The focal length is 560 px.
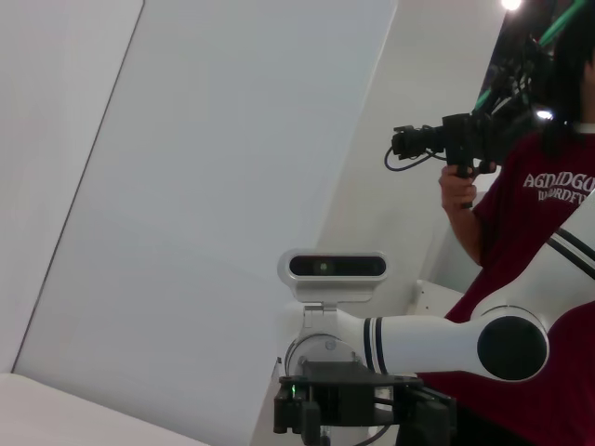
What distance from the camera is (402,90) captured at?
2.062 m

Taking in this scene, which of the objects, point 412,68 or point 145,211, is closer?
point 145,211

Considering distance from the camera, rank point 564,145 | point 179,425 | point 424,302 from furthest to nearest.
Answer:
point 424,302, point 564,145, point 179,425

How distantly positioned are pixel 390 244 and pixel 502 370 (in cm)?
141.0

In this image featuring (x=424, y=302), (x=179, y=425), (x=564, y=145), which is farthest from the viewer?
(x=424, y=302)

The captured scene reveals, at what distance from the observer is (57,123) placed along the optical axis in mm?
787

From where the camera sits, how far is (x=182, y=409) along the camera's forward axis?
90.1cm

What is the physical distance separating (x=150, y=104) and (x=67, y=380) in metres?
0.458

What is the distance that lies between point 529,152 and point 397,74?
0.950 m

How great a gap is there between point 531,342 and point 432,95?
1.589 m

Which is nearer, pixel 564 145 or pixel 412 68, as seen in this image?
pixel 564 145

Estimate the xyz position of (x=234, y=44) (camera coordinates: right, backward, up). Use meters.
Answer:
(-0.093, -0.932, 0.298)

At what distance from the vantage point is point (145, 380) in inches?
35.47

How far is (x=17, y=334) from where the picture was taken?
0.868m

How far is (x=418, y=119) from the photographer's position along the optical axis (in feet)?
6.749

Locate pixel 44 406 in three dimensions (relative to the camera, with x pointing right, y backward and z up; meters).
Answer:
(-0.351, -0.814, -0.258)

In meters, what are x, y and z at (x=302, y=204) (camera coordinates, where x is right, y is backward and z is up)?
(0.018, -0.924, 0.034)

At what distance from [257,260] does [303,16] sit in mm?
411

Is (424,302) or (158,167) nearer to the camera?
(158,167)

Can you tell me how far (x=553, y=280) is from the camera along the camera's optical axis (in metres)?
0.645

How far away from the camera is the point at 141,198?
914mm

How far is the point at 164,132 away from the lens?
920 millimetres

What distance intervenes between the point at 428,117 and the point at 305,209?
128.2 centimetres
